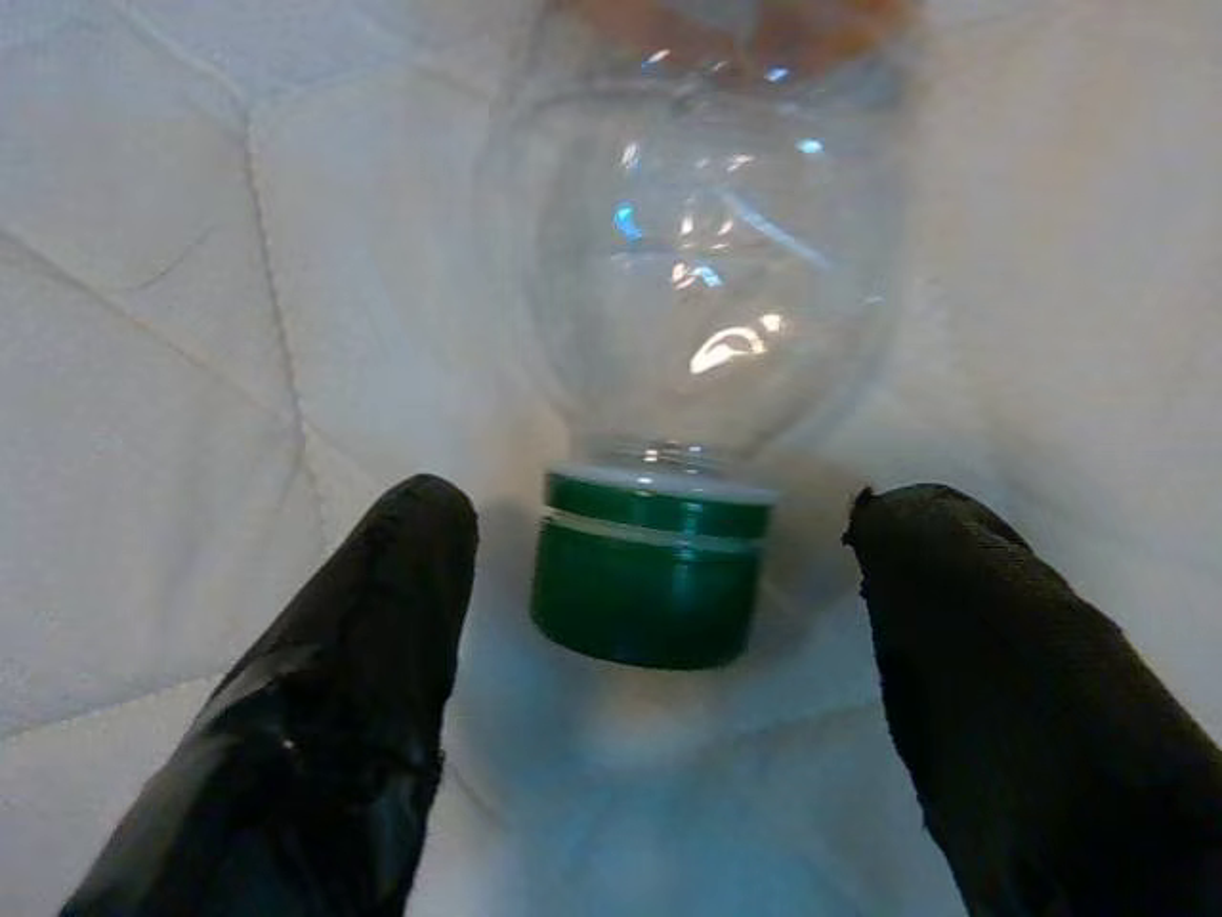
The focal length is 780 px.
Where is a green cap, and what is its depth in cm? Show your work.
Location: (650, 566)
Opposite edges: (539, 552), (756, 585)
Size in the image = √((756 - 539)² + (585 - 552)²) = 219 px
Physical size ≈ 2.8 cm
Depth = focal length · physical size / size in the image = 780 · 2.8 / 219 = 10.0 cm
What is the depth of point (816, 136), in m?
0.10
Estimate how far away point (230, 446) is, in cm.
11.8
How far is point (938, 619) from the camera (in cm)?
7.8
